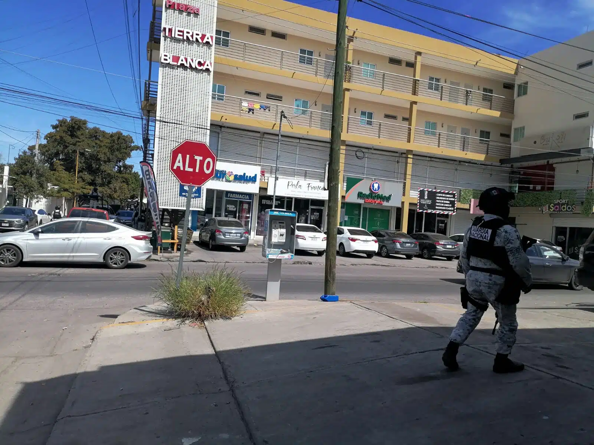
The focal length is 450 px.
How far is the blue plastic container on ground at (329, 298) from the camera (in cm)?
921.9
